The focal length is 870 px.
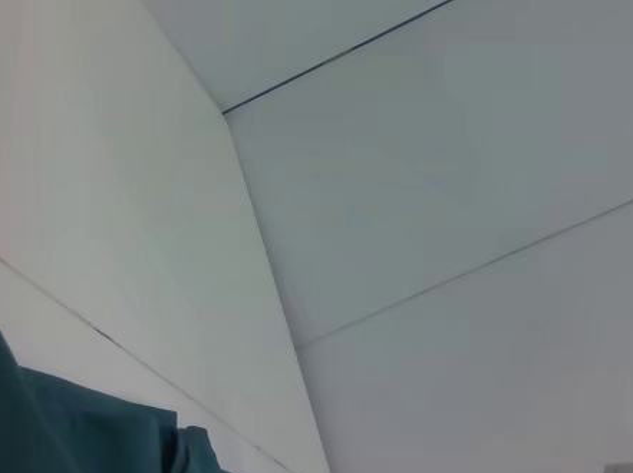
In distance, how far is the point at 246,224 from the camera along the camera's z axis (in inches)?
42.17

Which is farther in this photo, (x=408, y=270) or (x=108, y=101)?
(x=408, y=270)

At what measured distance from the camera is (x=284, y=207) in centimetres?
113.5

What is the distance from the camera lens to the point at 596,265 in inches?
37.53

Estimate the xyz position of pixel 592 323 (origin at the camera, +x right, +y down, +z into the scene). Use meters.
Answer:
(0.284, 0.089, 0.928)

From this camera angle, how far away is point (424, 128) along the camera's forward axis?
1.113 meters

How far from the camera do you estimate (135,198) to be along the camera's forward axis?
71.5cm

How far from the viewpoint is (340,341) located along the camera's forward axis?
1019 millimetres

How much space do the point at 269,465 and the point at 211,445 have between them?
12.1cm

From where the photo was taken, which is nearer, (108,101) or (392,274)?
(108,101)

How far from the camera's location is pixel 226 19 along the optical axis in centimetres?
110.5

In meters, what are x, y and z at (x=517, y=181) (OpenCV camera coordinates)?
(0.234, -0.065, 1.032)

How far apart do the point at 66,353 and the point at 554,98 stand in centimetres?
75.6

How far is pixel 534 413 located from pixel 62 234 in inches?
21.77

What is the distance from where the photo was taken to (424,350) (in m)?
0.979

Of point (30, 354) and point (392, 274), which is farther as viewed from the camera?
point (392, 274)

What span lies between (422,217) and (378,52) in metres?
0.273

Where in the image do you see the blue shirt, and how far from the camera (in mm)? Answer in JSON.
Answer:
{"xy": [43, 465], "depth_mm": 350}
